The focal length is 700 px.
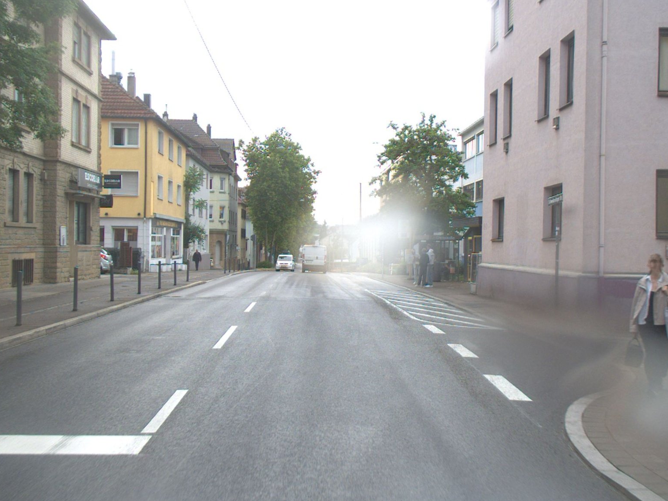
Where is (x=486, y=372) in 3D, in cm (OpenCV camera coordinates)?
(205, 156, 937)

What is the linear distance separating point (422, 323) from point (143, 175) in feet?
101

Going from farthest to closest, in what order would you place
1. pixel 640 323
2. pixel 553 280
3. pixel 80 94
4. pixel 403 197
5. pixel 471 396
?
pixel 403 197, pixel 80 94, pixel 553 280, pixel 640 323, pixel 471 396

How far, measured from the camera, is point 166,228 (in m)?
47.6

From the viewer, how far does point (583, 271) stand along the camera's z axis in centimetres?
1635

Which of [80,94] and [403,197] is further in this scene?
[403,197]

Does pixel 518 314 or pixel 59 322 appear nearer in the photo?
pixel 59 322

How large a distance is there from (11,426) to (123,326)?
7.75 m

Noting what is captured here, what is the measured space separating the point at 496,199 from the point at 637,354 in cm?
1613

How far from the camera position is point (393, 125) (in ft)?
150

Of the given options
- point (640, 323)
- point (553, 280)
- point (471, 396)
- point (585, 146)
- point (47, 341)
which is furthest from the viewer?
point (553, 280)

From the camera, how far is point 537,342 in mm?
13203

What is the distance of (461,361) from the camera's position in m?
10.2

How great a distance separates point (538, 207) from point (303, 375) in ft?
42.7

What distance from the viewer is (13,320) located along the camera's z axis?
13273 mm

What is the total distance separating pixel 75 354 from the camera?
984 centimetres

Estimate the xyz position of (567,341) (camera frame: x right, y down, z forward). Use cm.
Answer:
(451, 167, 1353)

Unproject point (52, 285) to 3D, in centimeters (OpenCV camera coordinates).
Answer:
(-1055, 125, 2616)

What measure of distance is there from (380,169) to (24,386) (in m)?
39.6

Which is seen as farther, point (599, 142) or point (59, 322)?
point (599, 142)

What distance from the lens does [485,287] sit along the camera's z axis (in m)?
24.7

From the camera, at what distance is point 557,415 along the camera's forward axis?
693 centimetres

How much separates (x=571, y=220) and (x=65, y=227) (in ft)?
63.3
